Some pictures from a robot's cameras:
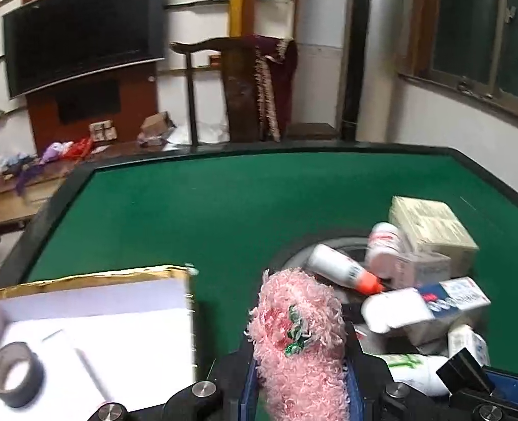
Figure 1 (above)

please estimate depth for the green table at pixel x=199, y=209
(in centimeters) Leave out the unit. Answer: 41.7
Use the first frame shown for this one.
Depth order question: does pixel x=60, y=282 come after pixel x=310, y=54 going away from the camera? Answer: no
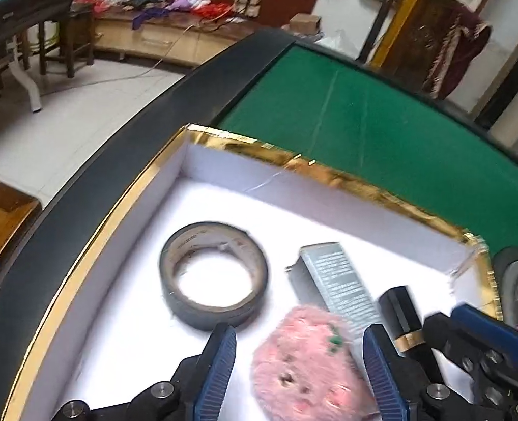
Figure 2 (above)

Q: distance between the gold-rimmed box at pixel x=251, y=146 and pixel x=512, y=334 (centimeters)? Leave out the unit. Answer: 17.7
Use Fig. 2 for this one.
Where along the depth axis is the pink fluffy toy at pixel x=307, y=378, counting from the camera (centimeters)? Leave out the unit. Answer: 11.2
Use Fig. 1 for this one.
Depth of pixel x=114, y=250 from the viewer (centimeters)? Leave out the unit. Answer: 34.4
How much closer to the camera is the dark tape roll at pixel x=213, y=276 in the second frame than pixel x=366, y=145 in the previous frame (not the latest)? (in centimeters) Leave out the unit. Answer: 47.1
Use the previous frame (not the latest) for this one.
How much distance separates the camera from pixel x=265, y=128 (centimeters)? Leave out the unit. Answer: 121.7
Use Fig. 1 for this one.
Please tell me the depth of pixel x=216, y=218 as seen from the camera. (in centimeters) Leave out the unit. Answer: 39.5
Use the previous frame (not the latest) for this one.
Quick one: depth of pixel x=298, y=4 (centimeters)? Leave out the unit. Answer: 172.1
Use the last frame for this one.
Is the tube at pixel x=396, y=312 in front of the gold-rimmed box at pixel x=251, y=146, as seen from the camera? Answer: yes
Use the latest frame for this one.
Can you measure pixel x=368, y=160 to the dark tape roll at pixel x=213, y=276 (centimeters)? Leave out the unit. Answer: 19.9
